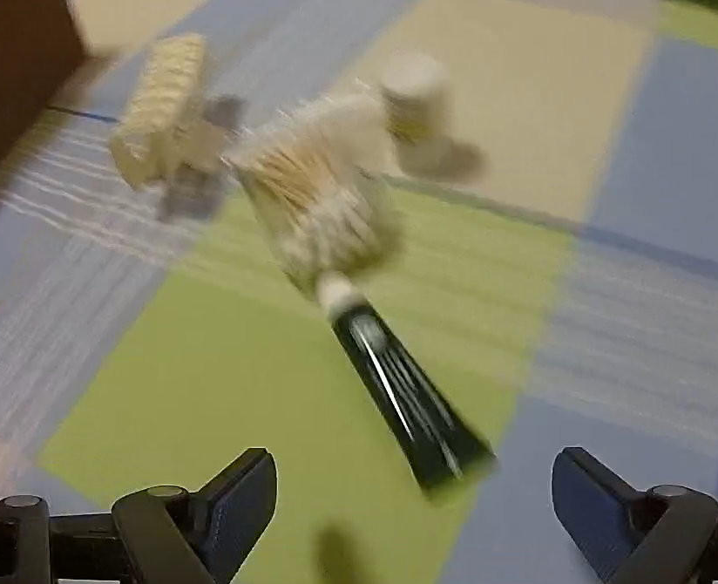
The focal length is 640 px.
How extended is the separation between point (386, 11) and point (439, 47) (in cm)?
5.5

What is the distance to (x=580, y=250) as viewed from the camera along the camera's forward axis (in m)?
0.251

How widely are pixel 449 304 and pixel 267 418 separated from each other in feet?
0.261

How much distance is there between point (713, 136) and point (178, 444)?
10.98 inches

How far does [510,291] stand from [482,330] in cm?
2.1

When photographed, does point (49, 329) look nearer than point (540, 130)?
Yes

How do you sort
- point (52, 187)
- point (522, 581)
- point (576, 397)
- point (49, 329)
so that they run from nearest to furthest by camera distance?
point (522, 581) → point (576, 397) → point (49, 329) → point (52, 187)

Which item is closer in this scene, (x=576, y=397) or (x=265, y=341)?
(x=576, y=397)

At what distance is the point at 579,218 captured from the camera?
26.2 centimetres

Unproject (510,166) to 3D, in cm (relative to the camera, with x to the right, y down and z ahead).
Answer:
(6.8, -5.7, 28.5)

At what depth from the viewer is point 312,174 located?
0.274 meters

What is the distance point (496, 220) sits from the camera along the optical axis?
26.7cm

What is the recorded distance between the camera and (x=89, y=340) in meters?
0.256

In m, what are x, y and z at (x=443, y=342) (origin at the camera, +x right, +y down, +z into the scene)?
(0.030, 0.018, 0.235)

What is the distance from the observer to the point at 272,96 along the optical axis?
0.341m

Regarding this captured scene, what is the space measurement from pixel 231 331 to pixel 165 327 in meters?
0.029

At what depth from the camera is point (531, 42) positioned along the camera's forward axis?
1.126ft

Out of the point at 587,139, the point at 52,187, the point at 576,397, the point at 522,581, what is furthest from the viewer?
the point at 52,187

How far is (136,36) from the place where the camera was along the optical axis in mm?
411

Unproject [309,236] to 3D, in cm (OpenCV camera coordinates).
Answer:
(-1.9, -2.1, 25.0)

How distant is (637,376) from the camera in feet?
0.703

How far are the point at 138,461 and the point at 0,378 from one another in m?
0.084
